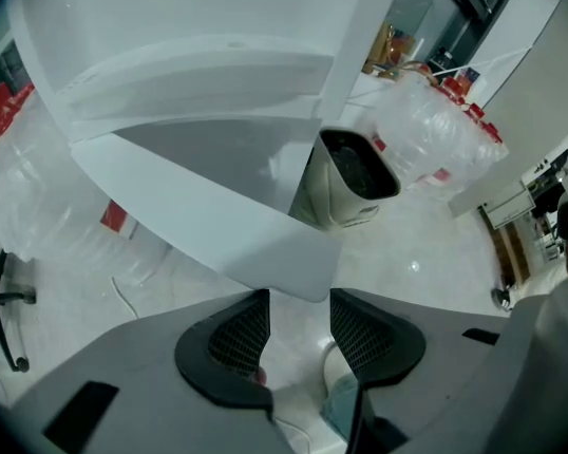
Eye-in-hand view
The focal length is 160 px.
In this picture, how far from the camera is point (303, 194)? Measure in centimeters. Around 56.0 cm.
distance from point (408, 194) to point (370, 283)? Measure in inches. I'd say 20.4 in.
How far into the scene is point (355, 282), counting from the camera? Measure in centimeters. It's about 47.7 cm away.
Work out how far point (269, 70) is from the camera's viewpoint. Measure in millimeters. Somewhere near 77 mm.
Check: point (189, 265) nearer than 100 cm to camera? Yep.
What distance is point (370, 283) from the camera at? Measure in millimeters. Depth: 480 mm.
